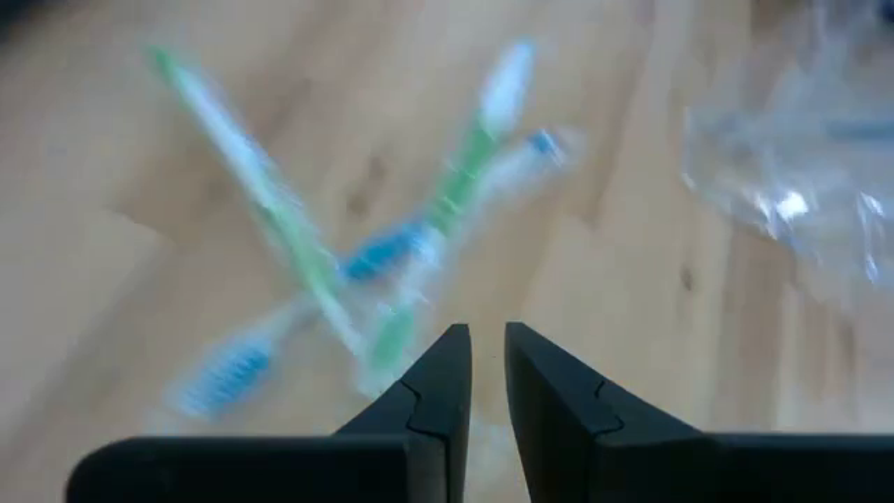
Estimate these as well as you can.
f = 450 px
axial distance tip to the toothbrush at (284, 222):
5.5 cm.
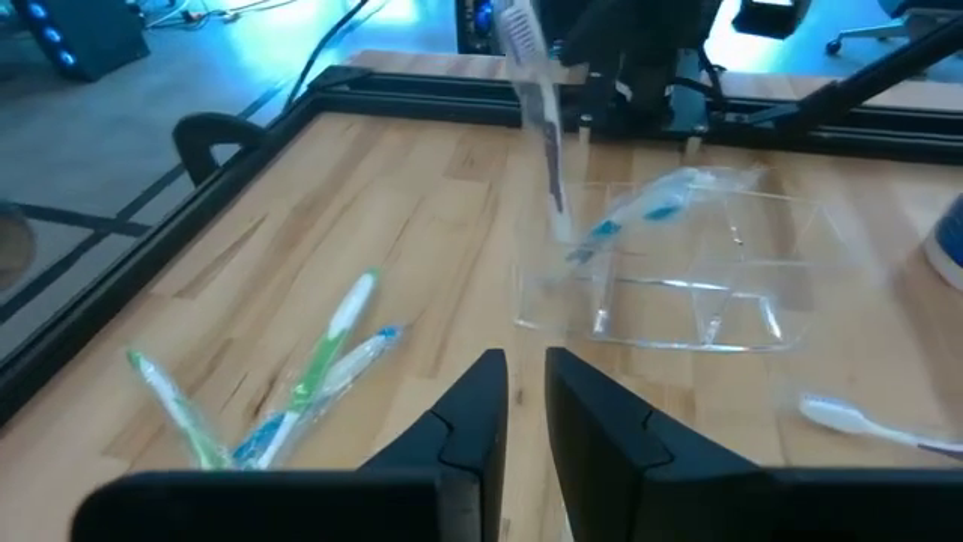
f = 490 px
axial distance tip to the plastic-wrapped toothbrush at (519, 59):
17.2 cm.
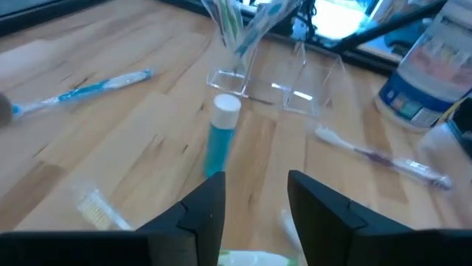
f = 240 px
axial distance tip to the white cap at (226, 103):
9.4 cm.
